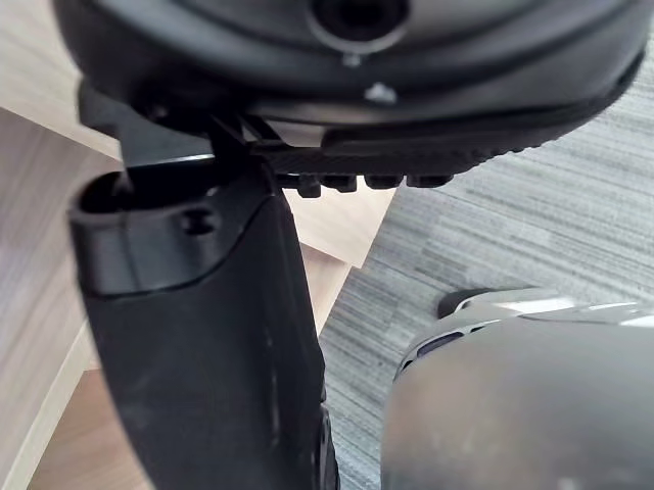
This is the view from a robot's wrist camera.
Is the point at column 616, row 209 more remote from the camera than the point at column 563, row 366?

yes

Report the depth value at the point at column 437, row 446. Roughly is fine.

It's about 16 centimeters away.

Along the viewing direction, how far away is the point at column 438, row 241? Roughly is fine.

Close to 58 centimeters.

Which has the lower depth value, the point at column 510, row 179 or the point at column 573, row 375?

The point at column 573, row 375 sits closer.

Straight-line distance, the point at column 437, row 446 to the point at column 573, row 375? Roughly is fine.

Close to 8 centimeters.

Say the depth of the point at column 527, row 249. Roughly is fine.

That's 53 centimeters.

